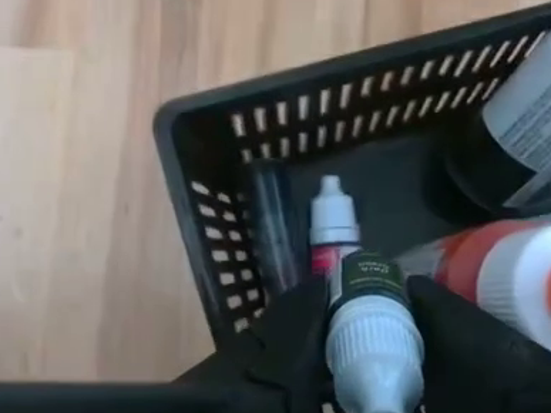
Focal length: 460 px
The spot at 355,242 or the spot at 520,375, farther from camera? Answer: I think the spot at 355,242.
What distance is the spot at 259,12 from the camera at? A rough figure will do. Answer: Approximately 192 mm.
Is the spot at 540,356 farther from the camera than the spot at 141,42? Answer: Nope
